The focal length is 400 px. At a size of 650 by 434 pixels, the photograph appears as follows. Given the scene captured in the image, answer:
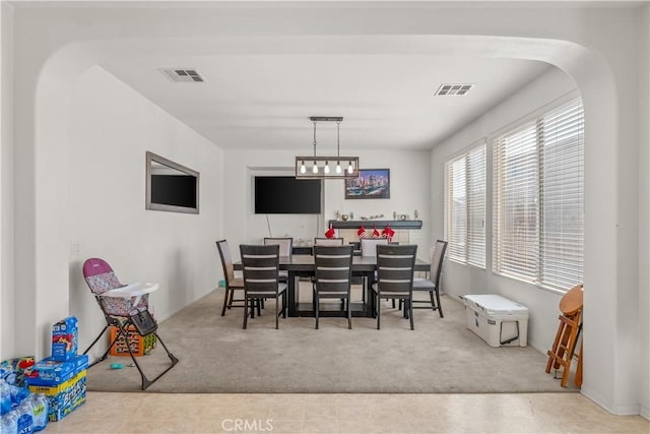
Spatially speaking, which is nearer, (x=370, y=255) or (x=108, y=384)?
(x=108, y=384)

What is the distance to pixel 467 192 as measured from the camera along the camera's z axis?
5.81 meters

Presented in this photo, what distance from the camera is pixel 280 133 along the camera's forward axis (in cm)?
622

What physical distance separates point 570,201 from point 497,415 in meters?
1.87

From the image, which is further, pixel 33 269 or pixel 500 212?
pixel 500 212

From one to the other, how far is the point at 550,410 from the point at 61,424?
10.2ft

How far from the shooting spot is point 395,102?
4578 mm

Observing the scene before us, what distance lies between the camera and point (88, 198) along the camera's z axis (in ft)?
11.2

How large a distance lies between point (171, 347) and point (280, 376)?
1.34 metres

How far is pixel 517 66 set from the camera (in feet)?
11.6

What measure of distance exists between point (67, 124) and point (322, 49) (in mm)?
1906

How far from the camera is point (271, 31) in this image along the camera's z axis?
2.53 m

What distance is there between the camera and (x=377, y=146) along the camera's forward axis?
7336mm

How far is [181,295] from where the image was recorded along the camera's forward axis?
552 cm

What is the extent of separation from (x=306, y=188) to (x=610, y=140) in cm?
605

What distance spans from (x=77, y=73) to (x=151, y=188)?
1.84 m

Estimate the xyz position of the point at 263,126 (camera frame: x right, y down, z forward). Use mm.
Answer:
(-891, -1311, 5762)

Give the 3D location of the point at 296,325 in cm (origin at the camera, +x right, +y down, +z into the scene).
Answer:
(-34, 126, 461)

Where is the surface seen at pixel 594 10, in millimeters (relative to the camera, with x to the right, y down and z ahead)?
(1733, -1325, 2553)

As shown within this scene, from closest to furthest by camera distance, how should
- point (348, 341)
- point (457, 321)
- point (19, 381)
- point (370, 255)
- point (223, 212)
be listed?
point (19, 381)
point (348, 341)
point (457, 321)
point (370, 255)
point (223, 212)

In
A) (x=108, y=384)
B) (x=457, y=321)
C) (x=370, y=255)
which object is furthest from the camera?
(x=370, y=255)

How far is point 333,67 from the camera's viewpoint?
3559mm

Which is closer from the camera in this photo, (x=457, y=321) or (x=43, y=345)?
(x=43, y=345)
